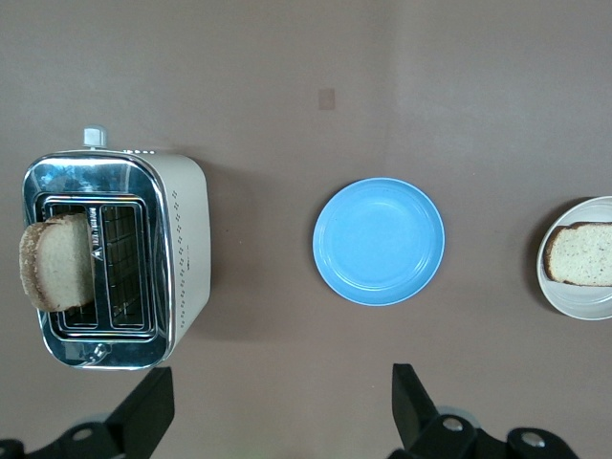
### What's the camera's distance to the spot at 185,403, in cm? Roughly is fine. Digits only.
64

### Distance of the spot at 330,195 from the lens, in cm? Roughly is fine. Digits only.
57

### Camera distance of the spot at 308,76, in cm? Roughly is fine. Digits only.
53

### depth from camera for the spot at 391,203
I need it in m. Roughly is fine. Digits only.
0.56

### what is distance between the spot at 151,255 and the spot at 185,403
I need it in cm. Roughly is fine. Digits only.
36

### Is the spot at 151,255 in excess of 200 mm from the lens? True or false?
true

